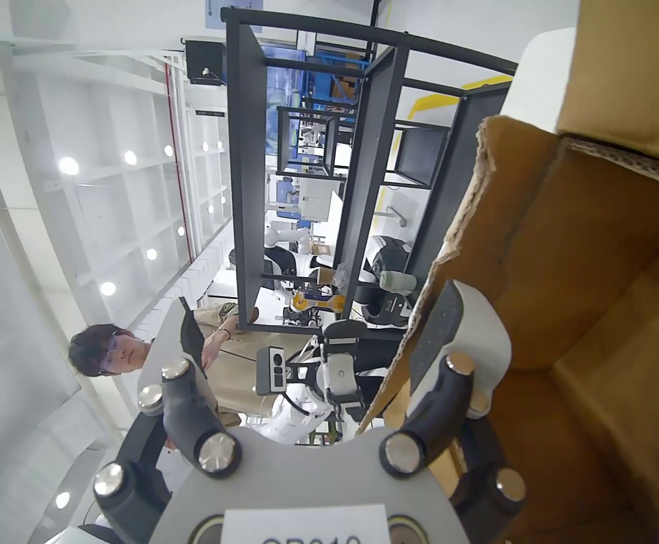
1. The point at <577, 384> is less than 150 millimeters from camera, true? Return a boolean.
false
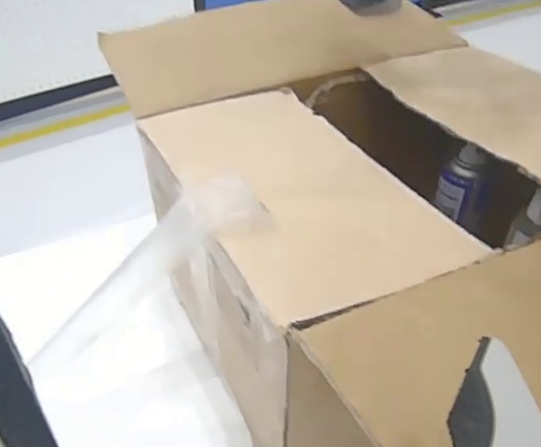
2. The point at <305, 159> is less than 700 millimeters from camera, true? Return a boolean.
true
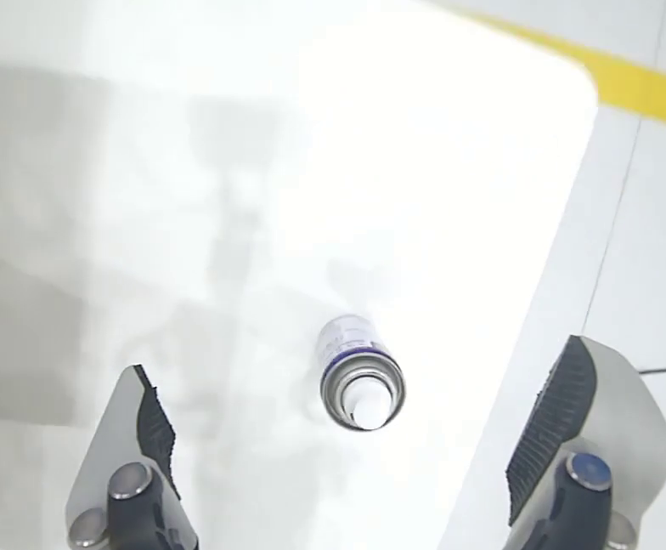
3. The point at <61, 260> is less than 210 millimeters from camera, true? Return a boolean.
false
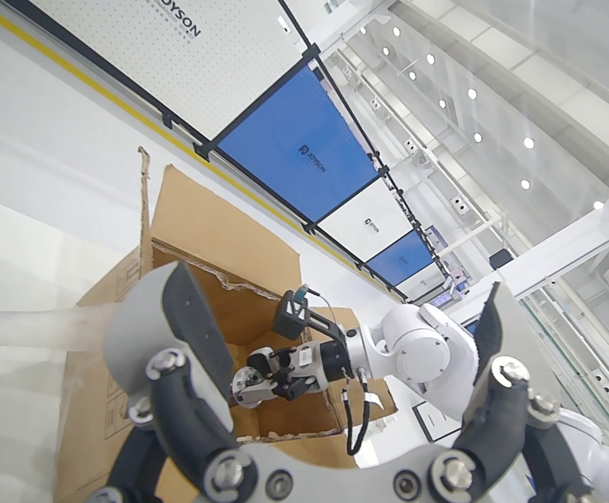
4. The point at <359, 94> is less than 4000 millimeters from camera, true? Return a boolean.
false
